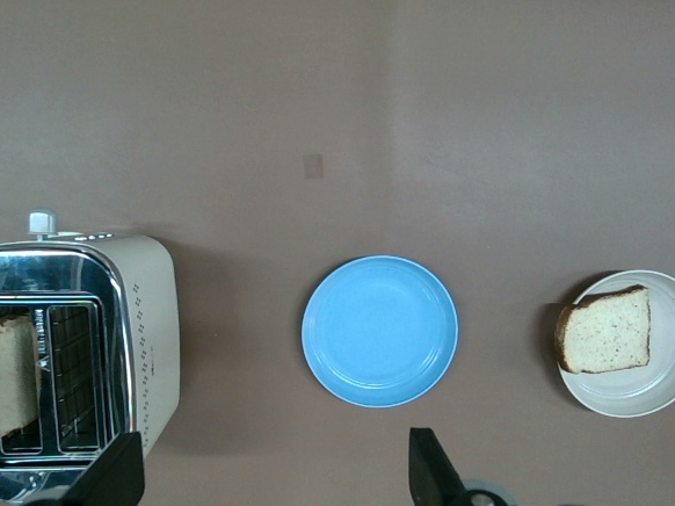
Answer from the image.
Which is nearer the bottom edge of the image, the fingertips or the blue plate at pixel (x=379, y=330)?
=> the fingertips
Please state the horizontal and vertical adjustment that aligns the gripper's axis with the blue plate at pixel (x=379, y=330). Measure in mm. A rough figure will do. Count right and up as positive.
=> (103, -55)
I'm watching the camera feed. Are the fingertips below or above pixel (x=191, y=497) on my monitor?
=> above
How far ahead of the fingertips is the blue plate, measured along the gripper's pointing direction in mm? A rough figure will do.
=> 417
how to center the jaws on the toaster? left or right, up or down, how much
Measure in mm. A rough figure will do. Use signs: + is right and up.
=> (-175, 18)
